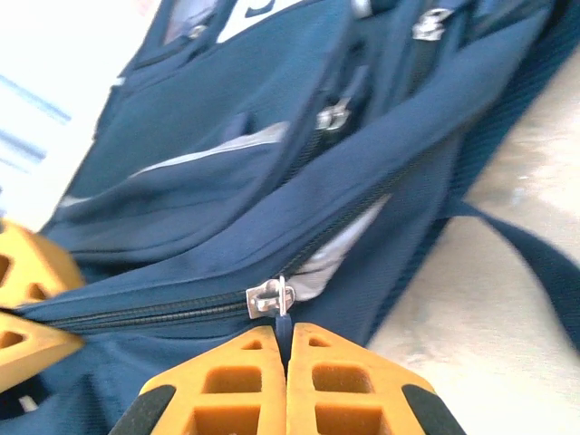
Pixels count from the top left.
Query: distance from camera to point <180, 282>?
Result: 96 mm
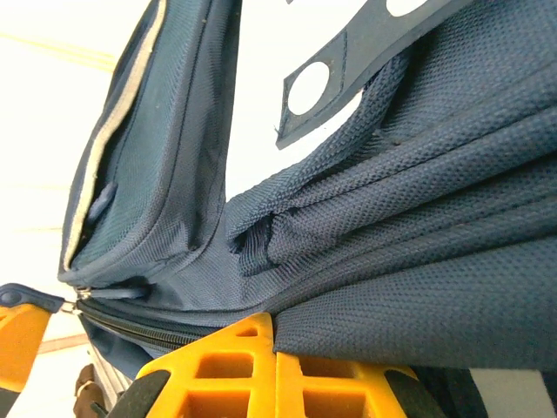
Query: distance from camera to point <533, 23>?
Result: 50 mm
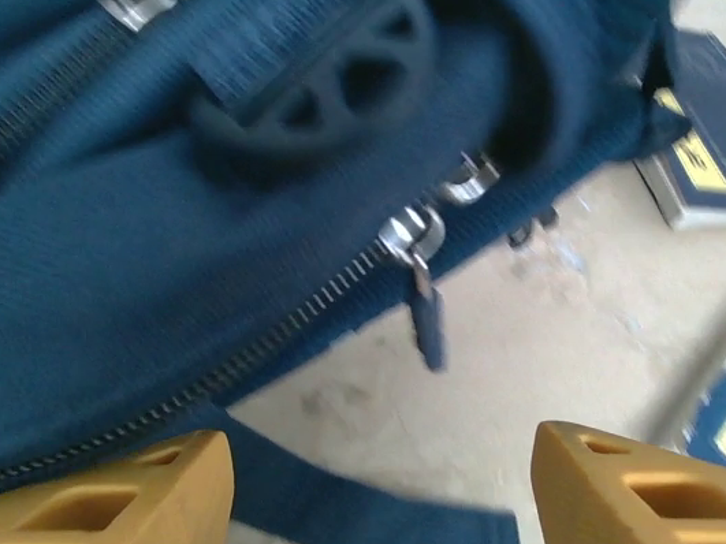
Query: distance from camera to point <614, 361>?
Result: 255 mm
